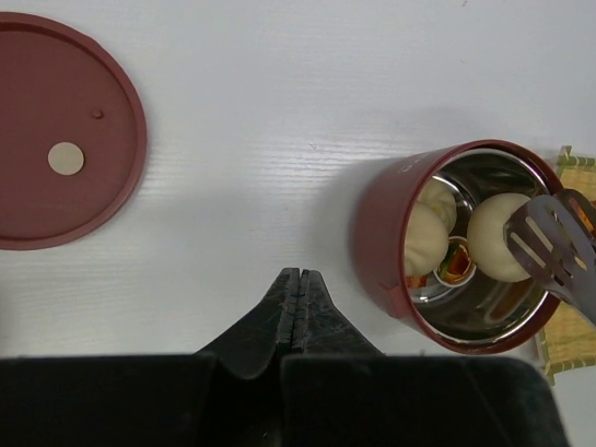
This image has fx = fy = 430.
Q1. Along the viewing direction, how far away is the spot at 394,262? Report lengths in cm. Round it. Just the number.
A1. 26

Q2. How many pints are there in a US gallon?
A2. There are eight pints in a US gallon.

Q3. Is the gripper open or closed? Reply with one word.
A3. Closed

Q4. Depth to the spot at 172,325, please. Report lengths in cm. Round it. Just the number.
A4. 31

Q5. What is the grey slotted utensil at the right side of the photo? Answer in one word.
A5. Spatula

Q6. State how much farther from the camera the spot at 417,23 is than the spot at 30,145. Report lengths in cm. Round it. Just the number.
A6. 8

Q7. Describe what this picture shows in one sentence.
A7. A black gripper is over a white surface with a dark red metal-lined pot holding pale round items, a grey slotted utensil reaching over the pot, a yellow woven mat beneath it, and a round dark red disc at the left.

